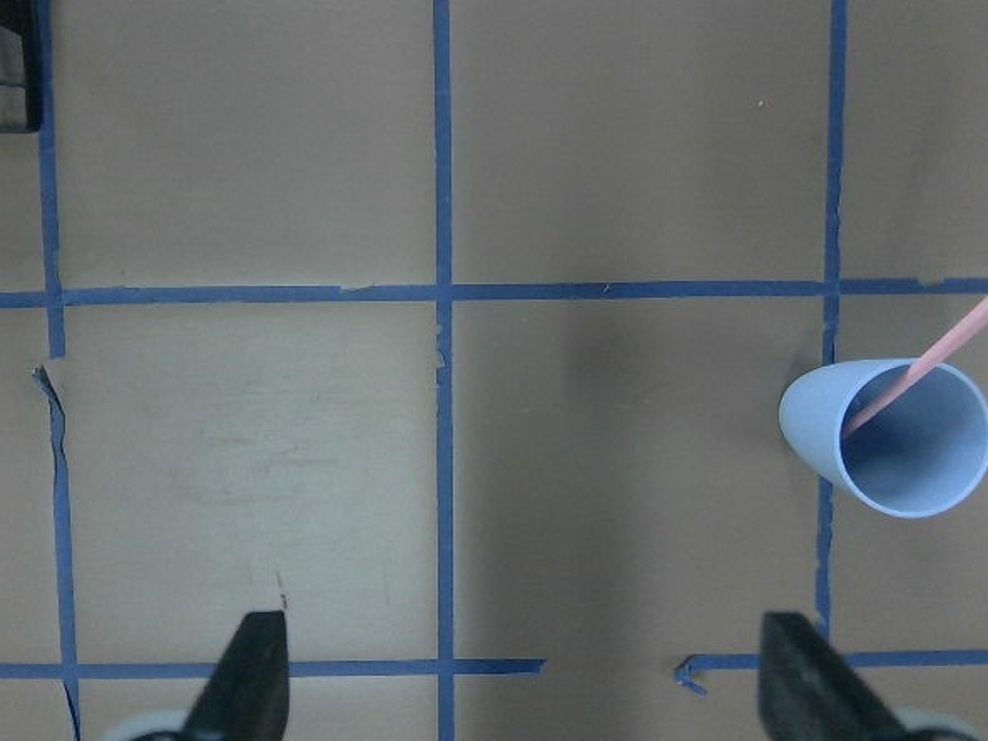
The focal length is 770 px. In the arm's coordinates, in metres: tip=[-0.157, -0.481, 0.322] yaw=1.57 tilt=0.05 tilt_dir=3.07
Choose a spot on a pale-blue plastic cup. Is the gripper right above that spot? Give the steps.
Pale-blue plastic cup: pixel (915, 459)
Where the gripper would land: (476, 414)
Gap right in the image ≈ 0.241 m
Gap up in the image ≈ -0.021 m
Image right, in the arm's axes = (cos(yaw), sin(yaw)) = (cos(1.57), sin(1.57)) = (0.001, 1.000)
Image up, in the arm's axes = (-sin(yaw), cos(yaw)) = (-1.000, 0.001)
Move = gap right × image right + gap up × image up = 0.241 × (0.001, 1.000) + (-0.021) × (-1.000, 0.001) = (0.021, 0.241) m
Goal = tip + move = (-0.157, -0.481) + (0.021, 0.241) = (-0.136, -0.240) m
Length of the move = √(0.021² + 0.241²) = 0.242 m
Lined up (within 0.02 m)? 0.242 ≥ 0.02, so no
